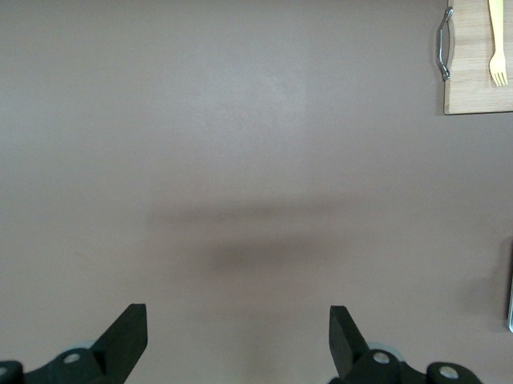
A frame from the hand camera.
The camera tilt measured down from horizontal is 81°.
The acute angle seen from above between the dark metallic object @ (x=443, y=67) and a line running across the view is 86°.
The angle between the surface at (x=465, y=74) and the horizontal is 3°.
